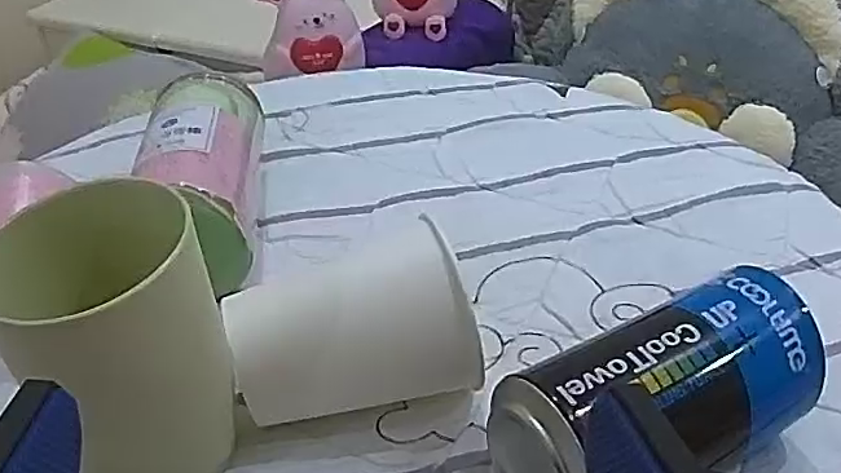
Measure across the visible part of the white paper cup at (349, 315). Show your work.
Physical span ≈ 5.6 cm
Endpoints: (338, 260), (367, 407)
Span in the image = √((367 - 338)² + (407 - 260)²) = 150 px
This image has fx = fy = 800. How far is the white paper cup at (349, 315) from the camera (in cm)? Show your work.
Depth = focal length × physical span / span in the image = 800 × 5.6 / 150 = 29.9 cm
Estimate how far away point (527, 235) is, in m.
0.405
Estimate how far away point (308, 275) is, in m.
0.300
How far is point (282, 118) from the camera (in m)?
0.541
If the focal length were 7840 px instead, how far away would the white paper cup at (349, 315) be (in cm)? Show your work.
Depth = focal length × physical span / span in the image = 7840 × 5.6 / 150 = 292.7 cm
